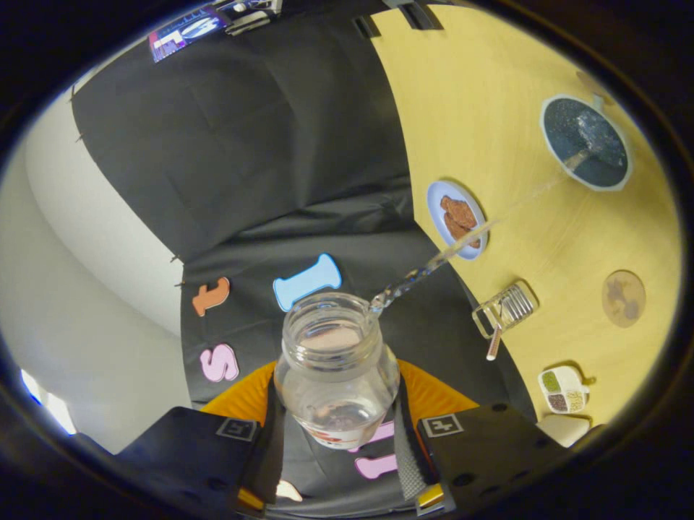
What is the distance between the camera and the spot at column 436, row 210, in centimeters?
53.7 centimeters

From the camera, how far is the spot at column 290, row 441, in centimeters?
54.5 centimeters

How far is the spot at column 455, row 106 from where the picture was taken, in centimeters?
27.4 centimeters

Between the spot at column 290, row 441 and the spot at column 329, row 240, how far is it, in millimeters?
896 millimeters

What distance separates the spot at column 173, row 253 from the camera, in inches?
49.2 inches

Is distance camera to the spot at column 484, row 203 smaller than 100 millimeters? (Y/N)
N

